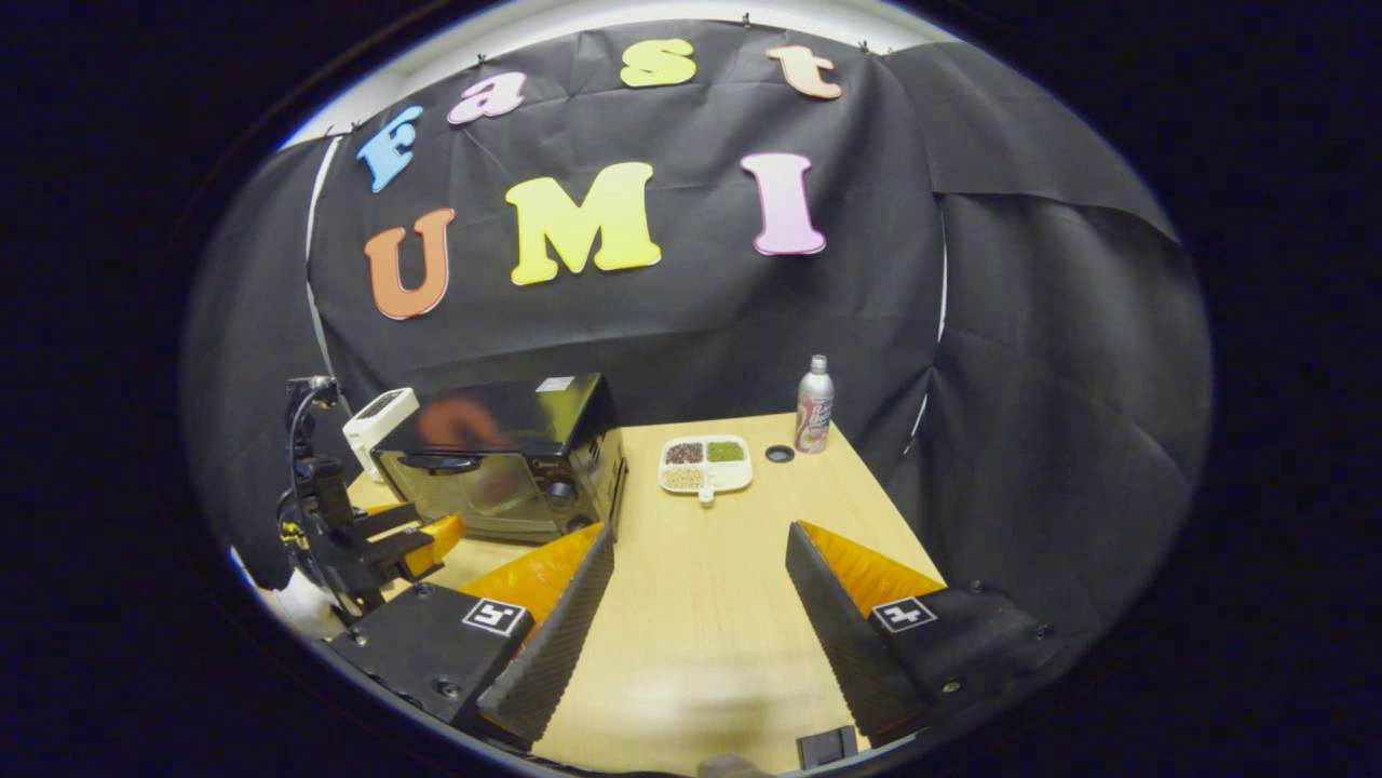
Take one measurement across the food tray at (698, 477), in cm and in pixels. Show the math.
Real size ≈ 15.8 cm
Opposite edges: (659, 469), (752, 469)
Size in pixels = 752 - 659 = 93 px
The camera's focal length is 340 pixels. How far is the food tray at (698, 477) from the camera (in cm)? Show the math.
Distance from the camera = focal length * real size / size in pixels = 340 * 15.8 / 93 = 57.8 cm
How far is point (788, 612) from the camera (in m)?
0.31
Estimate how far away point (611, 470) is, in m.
0.49
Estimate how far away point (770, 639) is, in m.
0.28
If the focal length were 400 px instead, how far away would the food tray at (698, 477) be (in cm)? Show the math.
Distance from the camera = focal length * real size / size in pixels = 400 * 15.8 / 93 = 68.0 cm
